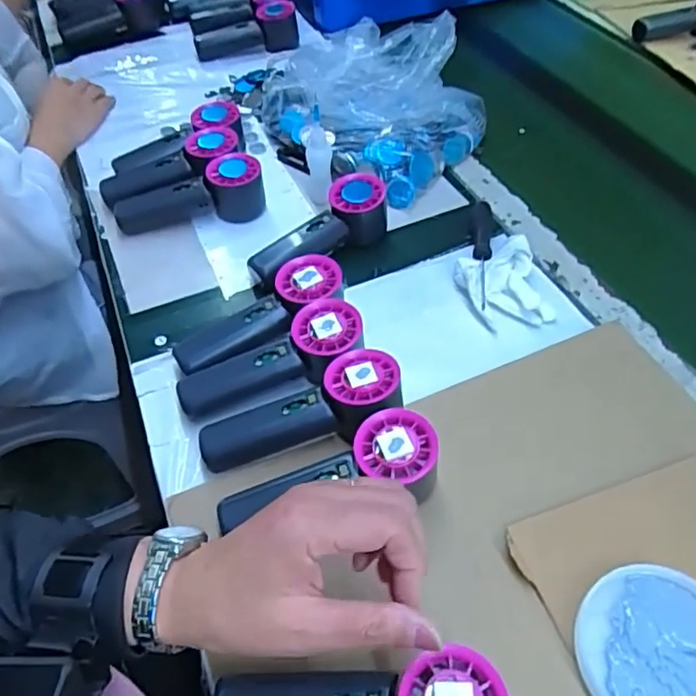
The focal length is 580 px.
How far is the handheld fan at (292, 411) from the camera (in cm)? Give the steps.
Endpoints: (207, 468), (399, 368)
True span: about 16.6 cm
Span in the image = sqrt((399 - 207)^2 + (468 - 368)^2) = 216 px
Distance from the camera = focal length * true span / span in the image = 580 * 16.6 / 216 = 44.6 cm
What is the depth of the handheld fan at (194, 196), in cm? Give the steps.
Endpoints: (114, 206), (264, 188)
True span: about 16.0 cm
Span in the image = sqrt((264 - 114)^2 + (206 - 188)^2) = 151 px
Distance from the camera = focal length * true span / span in the image = 580 * 16.0 / 151 = 61.5 cm
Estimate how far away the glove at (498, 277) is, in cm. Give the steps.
Endpoints: (506, 238), (540, 326)
True span: about 8.9 cm
Span in the image = sqrt((540 - 506)^2 + (326 - 238)^2) = 94 px
Distance from the camera = focal length * true span / span in the image = 580 * 8.9 / 94 = 54.9 cm
